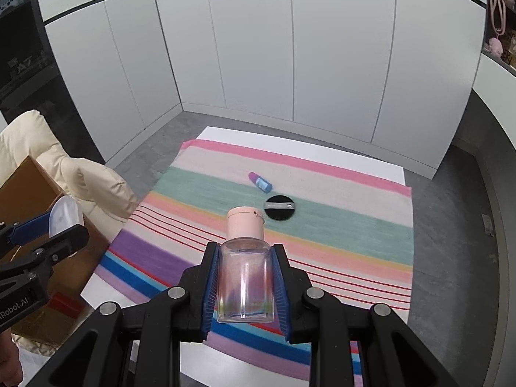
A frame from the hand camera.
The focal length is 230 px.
Operator: Quick check: width of the pink cap at (244, 221) (millimeters)? Number only.
Robot: 19
Operator: Can you estimate how far the purple tube at (254, 178) is from the pink cap at (244, 221) (millimeters)? Number only.
Robot: 346
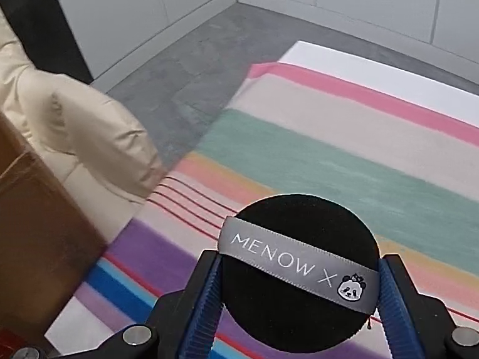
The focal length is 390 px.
Operator: Quick check: width of the grey ribbon (millimeters)? Number only.
Robot: 13
Operator: Can you estimate how far the grey ribbon at (327, 275) is from the black round powder puff at (271, 309) (millimeters)? Number only.
Robot: 20
